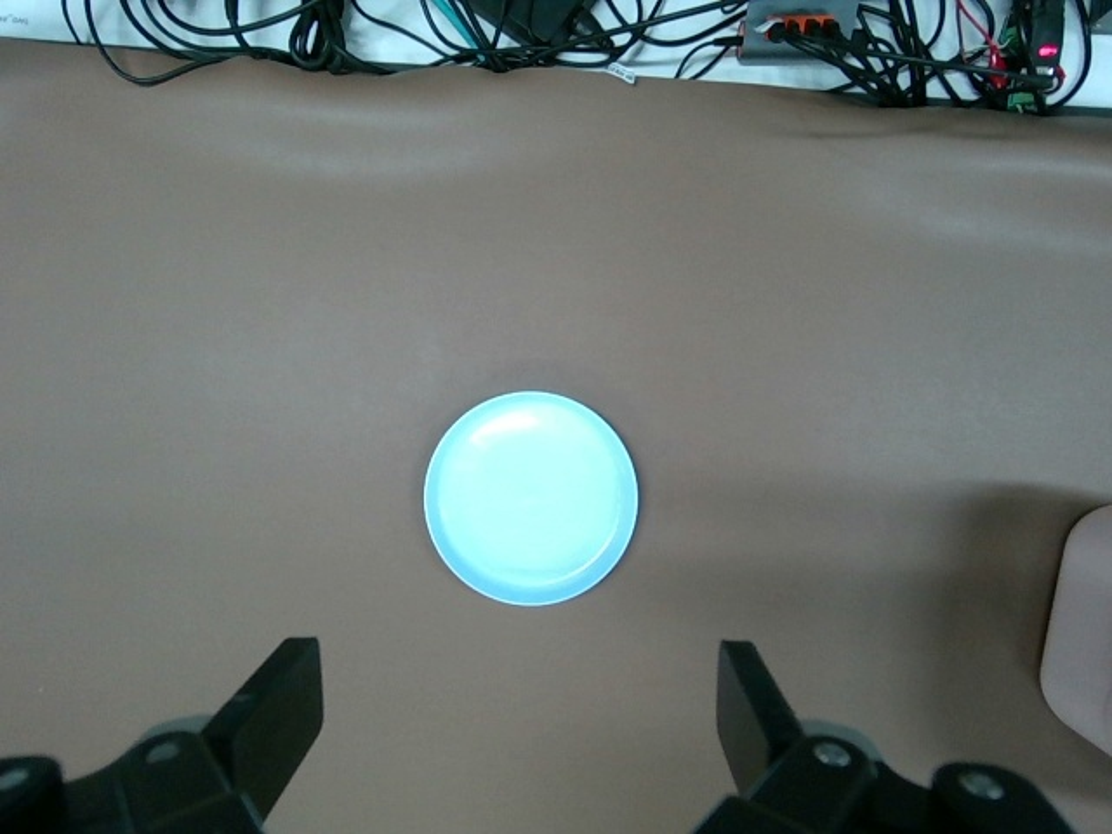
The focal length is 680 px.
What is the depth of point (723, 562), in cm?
59.4
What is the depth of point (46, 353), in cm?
62.1
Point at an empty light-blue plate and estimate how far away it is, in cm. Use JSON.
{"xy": [530, 497], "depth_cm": 59.6}
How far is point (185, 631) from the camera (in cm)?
61.2
